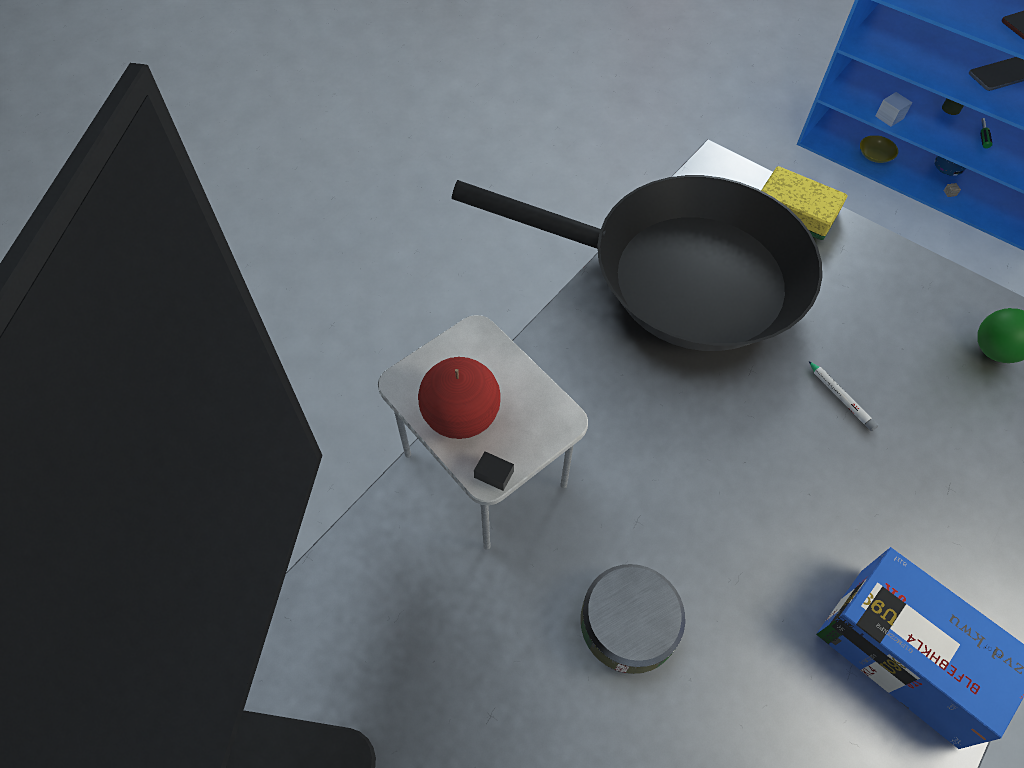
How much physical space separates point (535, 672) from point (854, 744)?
0.261m

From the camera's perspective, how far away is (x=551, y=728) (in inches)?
24.75

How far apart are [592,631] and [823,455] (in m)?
0.300

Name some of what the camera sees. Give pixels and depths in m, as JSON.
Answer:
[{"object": "can", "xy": [632, 618], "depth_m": 0.641}, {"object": "pan", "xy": [692, 257], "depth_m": 0.887}]

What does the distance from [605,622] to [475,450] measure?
18.0 cm

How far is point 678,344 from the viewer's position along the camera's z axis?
81.7 cm

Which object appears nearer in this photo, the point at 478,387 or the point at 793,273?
the point at 478,387

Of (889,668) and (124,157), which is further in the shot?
(889,668)

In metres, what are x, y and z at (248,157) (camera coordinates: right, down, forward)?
(-0.666, -0.573, 1.965)

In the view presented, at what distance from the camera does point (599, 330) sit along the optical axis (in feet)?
2.746

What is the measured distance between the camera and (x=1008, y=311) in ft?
2.591

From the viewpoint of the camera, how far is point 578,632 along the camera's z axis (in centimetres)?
66.9

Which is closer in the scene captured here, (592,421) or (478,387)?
(478,387)

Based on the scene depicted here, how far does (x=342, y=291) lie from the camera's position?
174.1 cm

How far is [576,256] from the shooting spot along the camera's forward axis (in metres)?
1.800

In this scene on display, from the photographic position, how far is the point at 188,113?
205.1 centimetres

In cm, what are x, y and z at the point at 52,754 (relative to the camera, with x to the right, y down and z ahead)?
(-19.0, 15.4, 32.2)

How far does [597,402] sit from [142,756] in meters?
0.509
